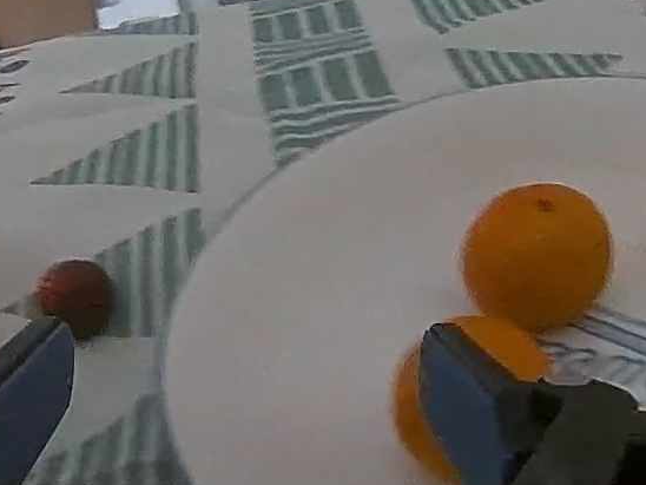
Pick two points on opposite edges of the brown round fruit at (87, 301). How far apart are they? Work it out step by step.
Actual size ≈ 2.6 cm
Opposite edges: (46, 270), (111, 319)
Size in pixels = √((111 - 46)² + (319 - 270)²) = 81 px
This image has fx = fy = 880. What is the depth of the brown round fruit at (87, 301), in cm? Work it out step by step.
Distance from the camera = focal length · actual size / size in pixels = 880 · 2.6 / 81 = 28.2 cm
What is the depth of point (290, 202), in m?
0.26
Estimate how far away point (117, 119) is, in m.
0.40
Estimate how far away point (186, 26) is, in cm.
48.9
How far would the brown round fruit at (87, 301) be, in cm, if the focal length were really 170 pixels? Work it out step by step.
Distance from the camera = focal length · actual size / size in pixels = 170 · 2.6 / 81 = 5.5 cm
